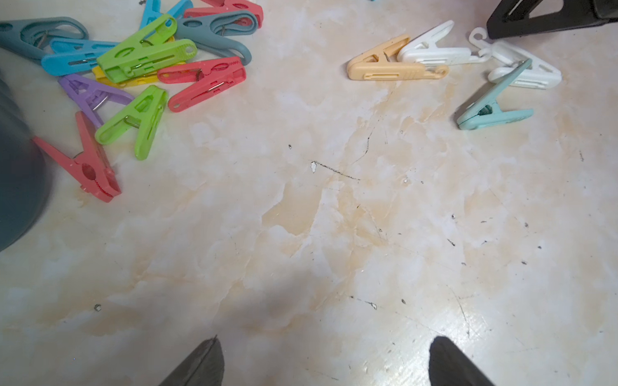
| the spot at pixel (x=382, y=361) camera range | 15.4 cm |
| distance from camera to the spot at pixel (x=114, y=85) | 19.3 cm |
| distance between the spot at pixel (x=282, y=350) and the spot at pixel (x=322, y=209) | 8.1 cm |
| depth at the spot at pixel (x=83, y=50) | 18.7 cm |
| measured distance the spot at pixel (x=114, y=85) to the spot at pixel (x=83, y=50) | 2.5 cm |
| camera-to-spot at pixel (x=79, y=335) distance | 14.7 cm |
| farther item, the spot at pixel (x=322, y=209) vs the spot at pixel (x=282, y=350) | the spot at pixel (x=322, y=209) |
